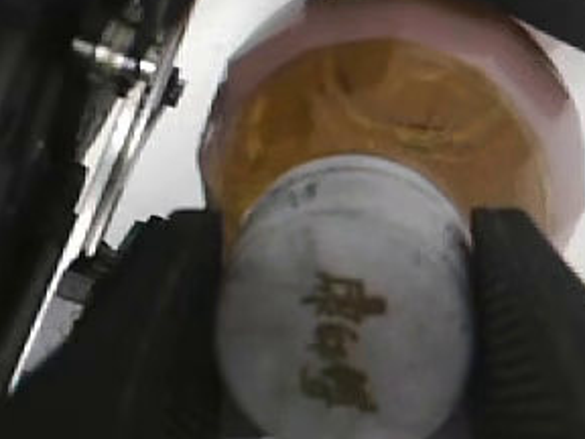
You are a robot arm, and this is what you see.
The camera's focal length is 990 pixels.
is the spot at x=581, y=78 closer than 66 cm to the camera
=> yes
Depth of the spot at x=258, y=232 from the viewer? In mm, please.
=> 106
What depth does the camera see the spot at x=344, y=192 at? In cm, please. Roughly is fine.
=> 11
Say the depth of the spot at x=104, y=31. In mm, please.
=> 124
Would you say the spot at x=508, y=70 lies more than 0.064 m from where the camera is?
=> yes
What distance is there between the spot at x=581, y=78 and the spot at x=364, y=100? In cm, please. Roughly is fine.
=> 19
